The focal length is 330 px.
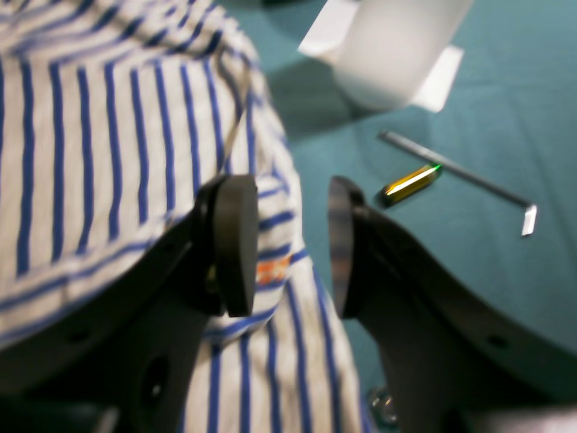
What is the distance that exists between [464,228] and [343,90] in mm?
150

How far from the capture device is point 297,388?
19.9 cm

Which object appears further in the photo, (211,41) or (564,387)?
(211,41)

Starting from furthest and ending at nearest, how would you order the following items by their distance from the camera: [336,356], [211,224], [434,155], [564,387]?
1. [434,155]
2. [336,356]
3. [211,224]
4. [564,387]

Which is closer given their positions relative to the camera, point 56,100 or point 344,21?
point 56,100

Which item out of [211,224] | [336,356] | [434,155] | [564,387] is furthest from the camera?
[434,155]

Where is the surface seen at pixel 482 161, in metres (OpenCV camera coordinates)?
(0.167, -0.047, 0.281)

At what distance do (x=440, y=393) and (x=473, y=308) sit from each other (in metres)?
0.02

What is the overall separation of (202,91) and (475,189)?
0.758ft

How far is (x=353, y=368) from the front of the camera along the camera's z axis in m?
0.21

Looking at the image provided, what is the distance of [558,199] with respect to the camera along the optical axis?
11.11 inches

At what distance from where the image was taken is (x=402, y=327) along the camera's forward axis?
7.4 centimetres

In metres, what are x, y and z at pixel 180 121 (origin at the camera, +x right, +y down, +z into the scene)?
(-0.077, -0.068, 0.235)

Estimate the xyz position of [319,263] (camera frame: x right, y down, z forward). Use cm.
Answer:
(2.2, 3.3, 23.5)

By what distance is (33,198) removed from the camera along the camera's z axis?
0.679 ft

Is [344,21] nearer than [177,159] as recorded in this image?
No

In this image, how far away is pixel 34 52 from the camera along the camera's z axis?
0.23 meters

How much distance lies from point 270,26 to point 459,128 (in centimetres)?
18.7

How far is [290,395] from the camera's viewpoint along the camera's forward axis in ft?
0.65

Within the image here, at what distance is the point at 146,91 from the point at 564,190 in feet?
1.16

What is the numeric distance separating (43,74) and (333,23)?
234 mm

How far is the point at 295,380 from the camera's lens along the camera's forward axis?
0.655ft

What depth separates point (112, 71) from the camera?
23.8cm
